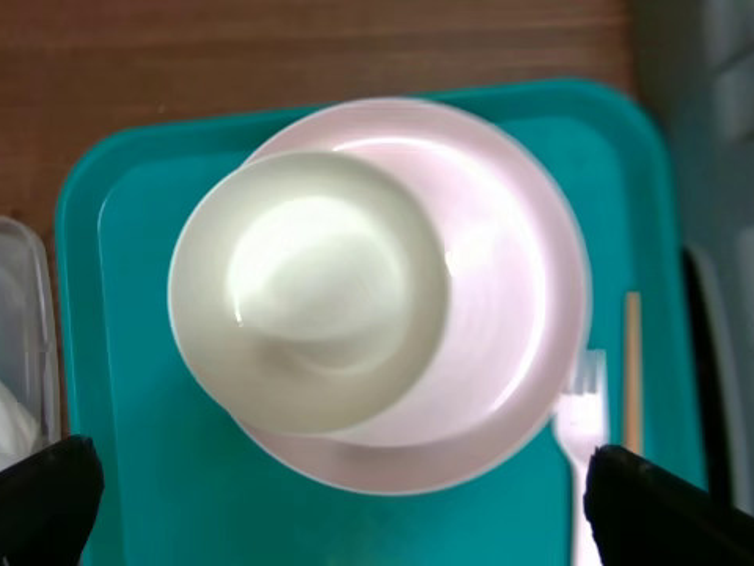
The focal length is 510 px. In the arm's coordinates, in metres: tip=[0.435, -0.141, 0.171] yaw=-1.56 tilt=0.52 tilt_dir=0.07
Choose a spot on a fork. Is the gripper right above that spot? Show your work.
Fork: pixel (583, 411)
Going straight down, the gripper lands at: (354, 373)
Error right in the image ≈ 0.112 m
Error up in the image ≈ -0.017 m
Image right, in the arm's axes = (cos(yaw), sin(yaw)) = (cos(-1.56), sin(-1.56)) = (0.011, -1.000)
Image up, in the arm's axes = (-sin(yaw), cos(yaw)) = (1.000, 0.011)
Move = error right × image right + error up × image up = 0.112 × (0.011, -1.000) + (-0.017) × (1.000, 0.011) = (-0.016, -0.112) m
New position = tip + move = (0.435, -0.141) + (-0.016, -0.112) = (0.419, -0.253) m
Length of the move = √((-0.016)² + (-0.112)²) = 0.113 m
Lined up (within 0.02 m)? 0.113 ≥ 0.02, so no
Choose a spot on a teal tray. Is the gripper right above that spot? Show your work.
Teal tray: pixel (206, 503)
Going straight down, the gripper lands at: (354, 373)
Error right in the image ≈ -0.076 m
Error up in the image ≈ -0.068 m
Image right, in the arm's axes = (cos(yaw), sin(yaw)) = (cos(-1.56), sin(-1.56)) = (0.011, -1.000)
Image up, in the arm's axes = (-sin(yaw), cos(yaw)) = (1.000, 0.011)
Move = error right × image right + error up × image up = -0.076 × (0.011, -1.000) + (-0.068) × (1.000, 0.011) = (-0.069, 0.075) m
New position = tip + move = (0.435, -0.141) + (-0.069, 0.075) = (0.366, -0.066) m
Length of the move = √((-0.069)² + 0.075²) = 0.102 m
Lined up (within 0.02 m)? 0.102 ≥ 0.02, so no
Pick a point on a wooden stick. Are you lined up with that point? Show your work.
Wooden stick: pixel (632, 384)
Going straight down, the gripper lands at: (354, 373)
Error right in the image ≈ 0.137 m
Error up in the image ≈ -0.004 m
Image right, in the arm's axes = (cos(yaw), sin(yaw)) = (cos(-1.56), sin(-1.56)) = (0.011, -1.000)
Image up, in the arm's axes = (-sin(yaw), cos(yaw)) = (1.000, 0.011)
Move = error right × image right + error up × image up = 0.137 × (0.011, -1.000) + (-0.004) × (1.000, 0.011) = (-0.002, -0.137) m
New position = tip + move = (0.435, -0.141) + (-0.002, -0.137) = (0.433, -0.278) m
Length of the move = √((-0.002)² + (-0.137)²) = 0.137 m
Lined up (within 0.02 m)? 0.137 ≥ 0.02, so no
